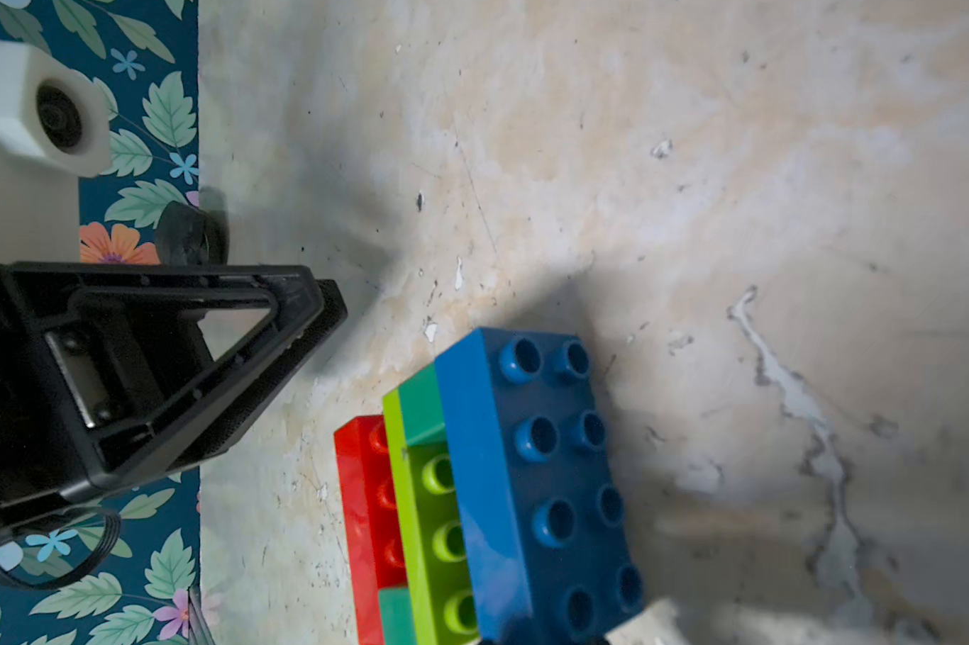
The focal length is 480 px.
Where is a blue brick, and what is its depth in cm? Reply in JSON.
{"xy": [540, 505], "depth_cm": 9.0}
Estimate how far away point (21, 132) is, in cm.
13.7
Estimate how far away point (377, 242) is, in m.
0.20
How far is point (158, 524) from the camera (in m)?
0.59
